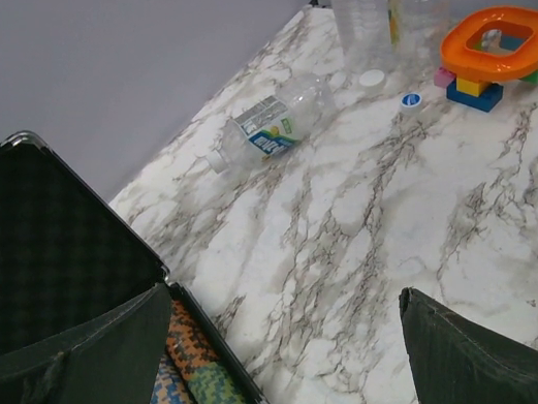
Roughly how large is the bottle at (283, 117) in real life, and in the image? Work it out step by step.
Actual span ≈ 20.5 cm
Edge pixels: (209, 164), (329, 89)
Span in pixels = √((329 - 209)² + (164 - 89)²) = 142 px
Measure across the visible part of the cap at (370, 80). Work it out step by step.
Actual span ≈ 4.1 cm
Edge pixels: (358, 80), (385, 80)
Span in pixels = 385 - 358 = 27 px
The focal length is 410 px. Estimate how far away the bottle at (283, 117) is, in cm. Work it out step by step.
Depth = focal length · actual span / span in pixels = 410 · 20.5 / 142 = 59.2 cm
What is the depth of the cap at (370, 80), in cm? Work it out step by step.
Depth = focal length · actual span / span in pixels = 410 · 4.1 / 27 = 62.3 cm
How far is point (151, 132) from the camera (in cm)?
67.3
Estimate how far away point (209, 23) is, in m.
0.68
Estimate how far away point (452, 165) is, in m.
0.49
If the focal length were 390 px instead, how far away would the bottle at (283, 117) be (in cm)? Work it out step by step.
Depth = focal length · actual span / span in pixels = 390 · 20.5 / 142 = 56.3 cm
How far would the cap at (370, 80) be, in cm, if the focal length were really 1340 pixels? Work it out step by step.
Depth = focal length · actual span / span in pixels = 1340 · 4.1 / 27 = 203.5 cm
